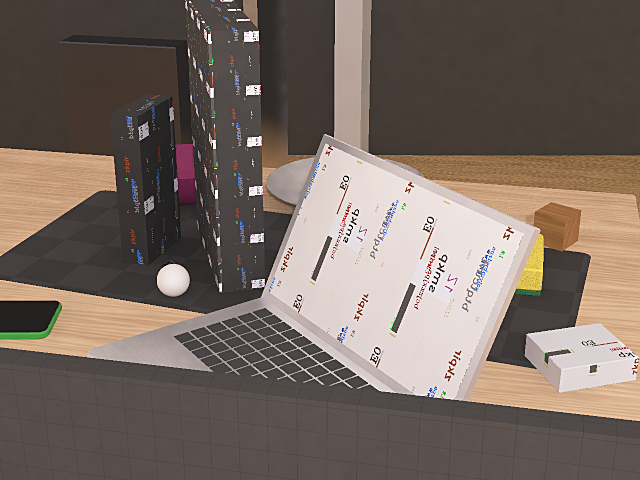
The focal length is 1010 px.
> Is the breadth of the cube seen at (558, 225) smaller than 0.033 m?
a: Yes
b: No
b
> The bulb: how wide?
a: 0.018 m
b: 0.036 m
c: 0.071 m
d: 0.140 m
b
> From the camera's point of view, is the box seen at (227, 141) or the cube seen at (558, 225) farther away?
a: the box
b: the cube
b
